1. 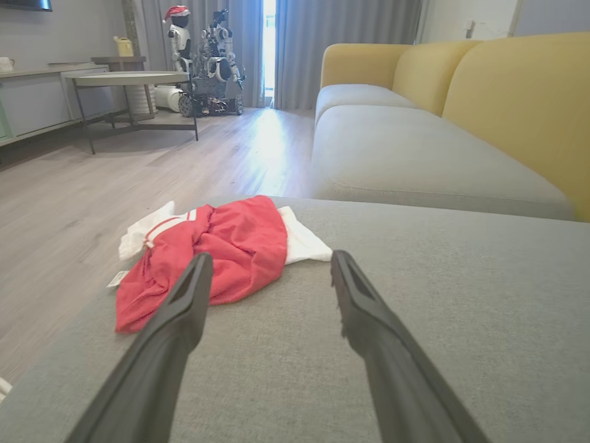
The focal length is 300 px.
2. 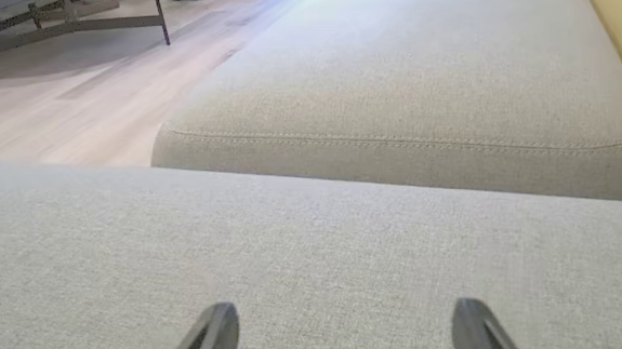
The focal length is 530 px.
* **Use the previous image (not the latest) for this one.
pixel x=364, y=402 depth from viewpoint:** 0.215 m
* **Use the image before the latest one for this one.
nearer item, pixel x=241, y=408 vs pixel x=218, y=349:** pixel x=241, y=408
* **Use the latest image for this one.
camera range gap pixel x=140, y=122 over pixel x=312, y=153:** 1.074 m
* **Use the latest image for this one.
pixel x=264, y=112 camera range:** 0.620 m
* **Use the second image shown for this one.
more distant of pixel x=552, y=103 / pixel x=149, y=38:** pixel x=149, y=38
